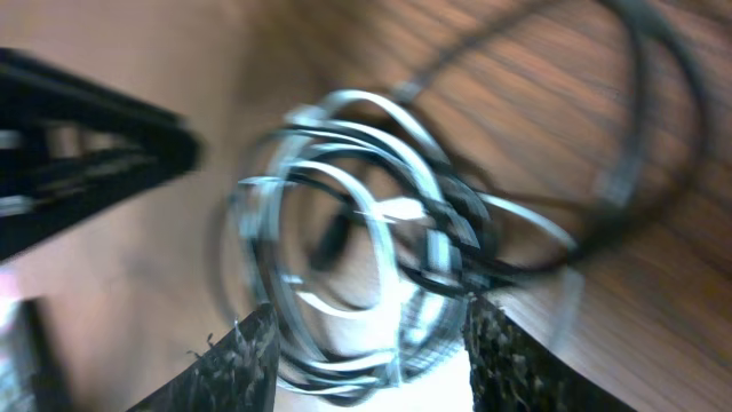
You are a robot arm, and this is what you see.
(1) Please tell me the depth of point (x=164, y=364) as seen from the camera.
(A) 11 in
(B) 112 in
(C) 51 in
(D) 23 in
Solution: (A) 11 in
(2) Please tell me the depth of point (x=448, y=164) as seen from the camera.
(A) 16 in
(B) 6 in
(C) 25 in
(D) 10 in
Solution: (B) 6 in
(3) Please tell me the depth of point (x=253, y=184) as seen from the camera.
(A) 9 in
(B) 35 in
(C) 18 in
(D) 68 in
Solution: (A) 9 in
